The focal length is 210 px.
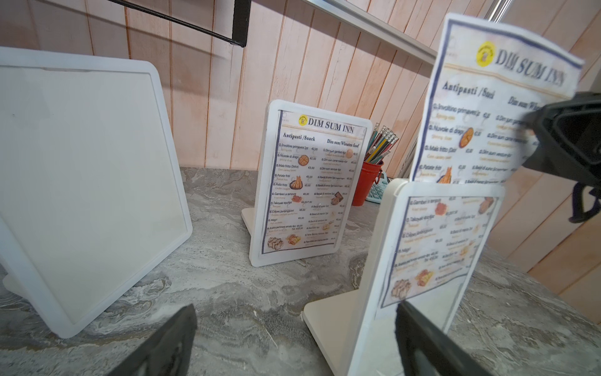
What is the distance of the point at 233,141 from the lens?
1.768ft

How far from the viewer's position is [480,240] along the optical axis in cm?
20.2

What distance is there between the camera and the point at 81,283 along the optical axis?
0.19 meters

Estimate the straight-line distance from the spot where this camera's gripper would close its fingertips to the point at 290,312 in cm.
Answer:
20.3

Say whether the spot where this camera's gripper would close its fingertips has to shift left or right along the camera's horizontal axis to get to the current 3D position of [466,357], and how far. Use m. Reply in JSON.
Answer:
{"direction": "right", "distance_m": 0.051}

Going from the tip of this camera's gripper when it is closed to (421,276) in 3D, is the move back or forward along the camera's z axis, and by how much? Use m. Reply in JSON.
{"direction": "forward", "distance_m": 0.081}

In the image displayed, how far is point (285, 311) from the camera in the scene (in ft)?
0.90

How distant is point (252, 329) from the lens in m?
0.24

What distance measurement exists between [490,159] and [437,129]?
6.8cm

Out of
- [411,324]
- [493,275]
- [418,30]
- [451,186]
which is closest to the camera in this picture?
[411,324]

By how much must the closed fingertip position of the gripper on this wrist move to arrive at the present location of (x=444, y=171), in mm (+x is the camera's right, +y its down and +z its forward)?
(102, -64, 49)

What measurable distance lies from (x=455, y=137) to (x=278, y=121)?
0.16 metres

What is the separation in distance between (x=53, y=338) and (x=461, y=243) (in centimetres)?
38.0

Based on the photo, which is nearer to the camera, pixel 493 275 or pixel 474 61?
pixel 474 61

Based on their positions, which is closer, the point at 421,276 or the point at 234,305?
the point at 421,276

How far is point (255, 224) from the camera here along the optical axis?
28.3 cm

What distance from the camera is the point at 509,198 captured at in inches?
24.13

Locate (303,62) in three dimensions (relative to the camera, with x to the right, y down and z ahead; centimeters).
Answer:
(2.1, -30.0, 51.7)

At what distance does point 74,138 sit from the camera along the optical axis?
17.3 cm

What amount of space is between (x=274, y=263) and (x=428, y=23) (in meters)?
0.73

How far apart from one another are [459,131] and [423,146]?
3.1cm

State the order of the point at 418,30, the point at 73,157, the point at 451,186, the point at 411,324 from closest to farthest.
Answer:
the point at 411,324
the point at 451,186
the point at 73,157
the point at 418,30

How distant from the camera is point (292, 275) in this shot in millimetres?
323

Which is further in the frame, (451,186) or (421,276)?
(421,276)

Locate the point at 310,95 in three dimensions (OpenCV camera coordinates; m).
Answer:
(0.042, -0.244, 0.566)

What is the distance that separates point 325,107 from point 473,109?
0.50 meters

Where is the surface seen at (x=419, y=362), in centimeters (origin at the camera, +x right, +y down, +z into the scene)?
(4.6, 5.9, 7.8)
